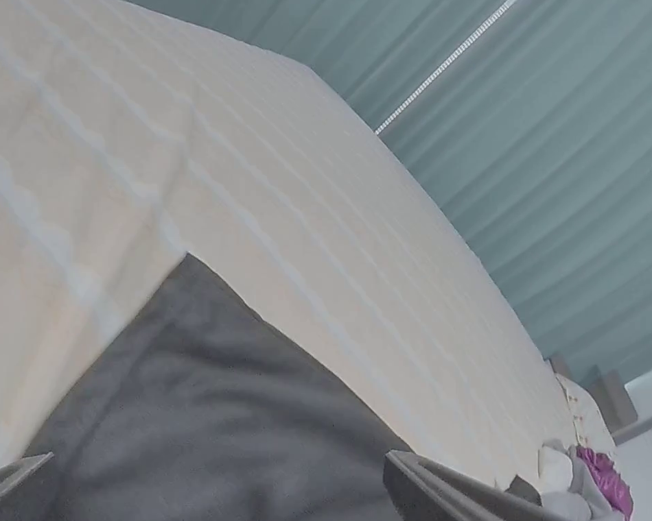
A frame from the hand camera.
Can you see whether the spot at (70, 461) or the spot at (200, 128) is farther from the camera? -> spot at (200, 128)
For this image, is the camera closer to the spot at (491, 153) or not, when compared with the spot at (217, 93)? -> no
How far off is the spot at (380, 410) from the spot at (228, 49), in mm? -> 668
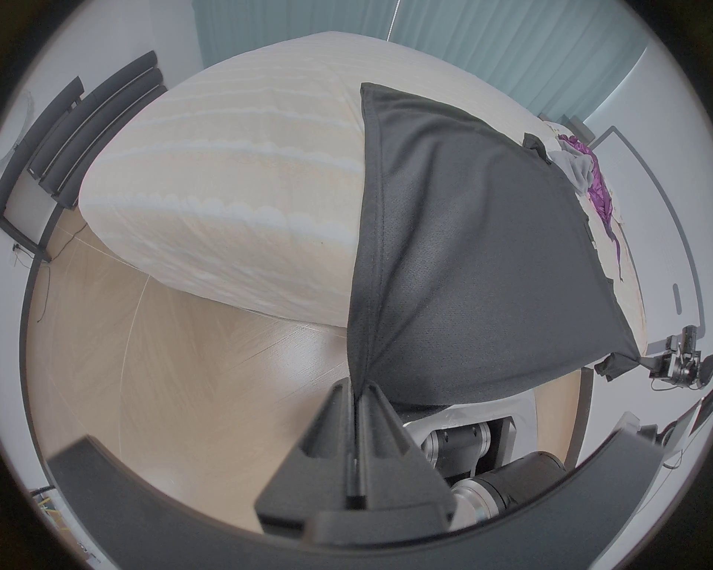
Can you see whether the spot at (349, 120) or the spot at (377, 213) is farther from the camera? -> spot at (349, 120)
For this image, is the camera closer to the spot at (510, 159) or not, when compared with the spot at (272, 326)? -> yes
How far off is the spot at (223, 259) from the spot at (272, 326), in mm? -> 362
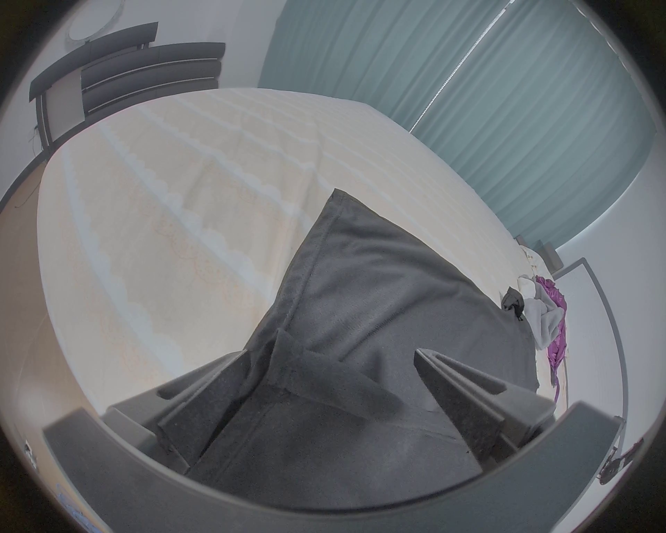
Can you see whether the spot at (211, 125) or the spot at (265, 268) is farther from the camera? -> spot at (211, 125)
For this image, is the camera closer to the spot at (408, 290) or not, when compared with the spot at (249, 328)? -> no
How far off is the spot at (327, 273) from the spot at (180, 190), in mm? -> 155
